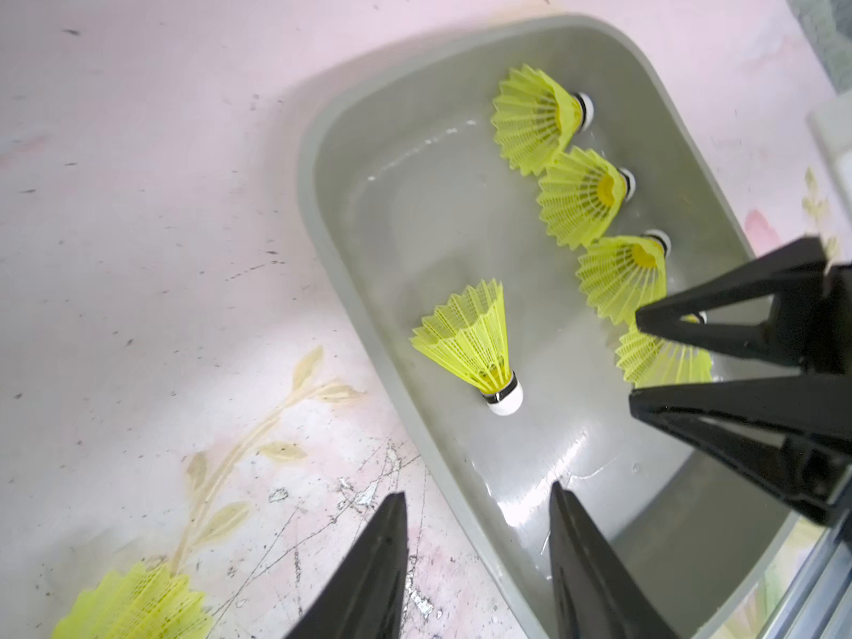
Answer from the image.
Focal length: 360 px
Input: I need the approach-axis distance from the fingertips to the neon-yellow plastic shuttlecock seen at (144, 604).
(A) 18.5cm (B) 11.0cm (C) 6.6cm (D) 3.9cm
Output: D
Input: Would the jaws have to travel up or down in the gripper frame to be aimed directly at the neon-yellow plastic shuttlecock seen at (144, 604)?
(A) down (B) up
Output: A
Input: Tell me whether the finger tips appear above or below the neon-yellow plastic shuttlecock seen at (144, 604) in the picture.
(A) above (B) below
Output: A
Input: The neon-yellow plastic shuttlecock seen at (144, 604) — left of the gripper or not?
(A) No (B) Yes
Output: B
